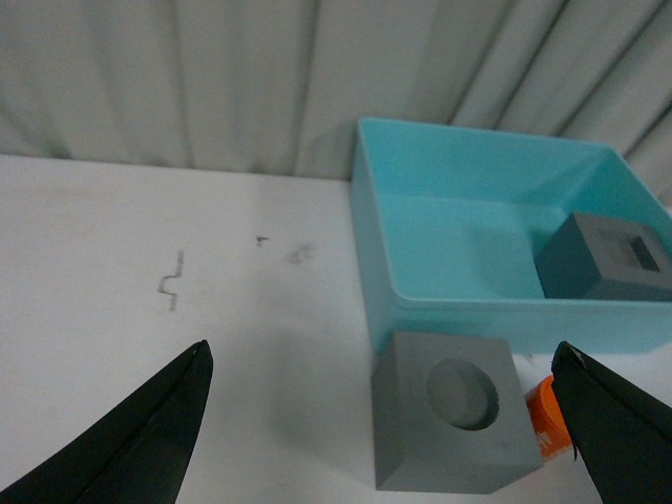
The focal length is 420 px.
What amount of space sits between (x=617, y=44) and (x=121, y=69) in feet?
1.560

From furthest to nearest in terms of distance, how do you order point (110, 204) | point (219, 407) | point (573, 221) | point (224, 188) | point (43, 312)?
point (224, 188) → point (110, 204) → point (573, 221) → point (43, 312) → point (219, 407)

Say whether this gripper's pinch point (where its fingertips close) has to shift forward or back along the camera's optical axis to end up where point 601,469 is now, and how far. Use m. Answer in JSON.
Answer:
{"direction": "back", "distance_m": 0.017}

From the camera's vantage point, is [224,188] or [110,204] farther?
[224,188]

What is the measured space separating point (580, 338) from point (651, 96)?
0.284 metres

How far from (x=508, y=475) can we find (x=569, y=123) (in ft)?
1.317

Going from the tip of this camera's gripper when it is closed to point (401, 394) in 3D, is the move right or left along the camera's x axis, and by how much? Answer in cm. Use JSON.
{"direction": "right", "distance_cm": 3.4}

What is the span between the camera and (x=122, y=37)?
14.47 inches

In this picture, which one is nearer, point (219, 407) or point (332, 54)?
point (219, 407)

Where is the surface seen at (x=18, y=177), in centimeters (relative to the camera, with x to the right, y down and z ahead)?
(-34.4, -8.7, 45.0)

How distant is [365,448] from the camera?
12.67 inches

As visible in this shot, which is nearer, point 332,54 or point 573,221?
point 332,54

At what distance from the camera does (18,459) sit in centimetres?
28.3

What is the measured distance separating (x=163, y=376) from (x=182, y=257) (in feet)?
1.154

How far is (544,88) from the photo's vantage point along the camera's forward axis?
1.409ft

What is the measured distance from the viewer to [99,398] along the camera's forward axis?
31.7cm

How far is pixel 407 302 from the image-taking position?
0.972 feet

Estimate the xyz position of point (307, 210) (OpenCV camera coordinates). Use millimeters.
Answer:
(-33, -55, 486)

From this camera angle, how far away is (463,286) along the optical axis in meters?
0.446

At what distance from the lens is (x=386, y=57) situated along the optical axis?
1.295 ft

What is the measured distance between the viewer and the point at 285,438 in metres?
0.318

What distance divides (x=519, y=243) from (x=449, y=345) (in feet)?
0.864

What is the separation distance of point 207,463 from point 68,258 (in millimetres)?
238

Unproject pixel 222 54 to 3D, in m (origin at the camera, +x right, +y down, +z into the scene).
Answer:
(-0.104, -0.188, 0.383)

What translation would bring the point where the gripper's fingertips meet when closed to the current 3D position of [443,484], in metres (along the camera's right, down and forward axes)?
(0.066, 0.135, 0.185)

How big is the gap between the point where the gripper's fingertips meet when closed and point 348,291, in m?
0.318

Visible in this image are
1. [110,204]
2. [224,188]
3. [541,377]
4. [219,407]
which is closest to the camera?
[219,407]
